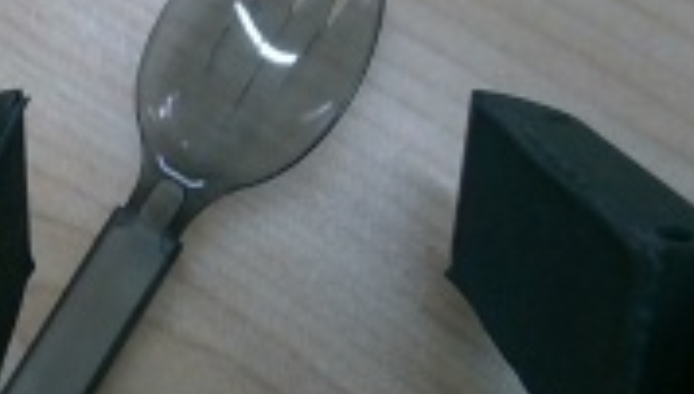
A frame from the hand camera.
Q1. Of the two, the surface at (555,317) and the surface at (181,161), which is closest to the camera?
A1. The surface at (555,317).

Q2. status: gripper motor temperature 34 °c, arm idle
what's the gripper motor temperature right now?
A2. it's 34 °c.

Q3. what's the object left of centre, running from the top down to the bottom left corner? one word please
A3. utensil

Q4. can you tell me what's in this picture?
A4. a see-through grey plastic utensil lies on a light wood-grain surface, with a black gripper finger on either side of the view.

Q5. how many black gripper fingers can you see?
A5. there are two.

